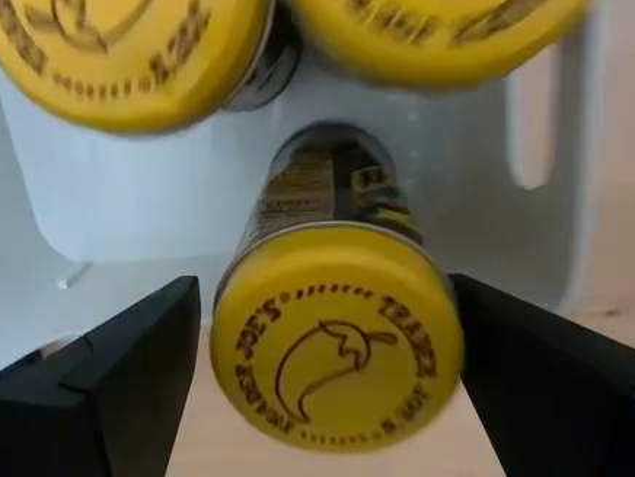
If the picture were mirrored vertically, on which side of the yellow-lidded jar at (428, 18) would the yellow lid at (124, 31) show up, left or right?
left

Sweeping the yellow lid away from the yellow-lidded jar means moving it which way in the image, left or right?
left

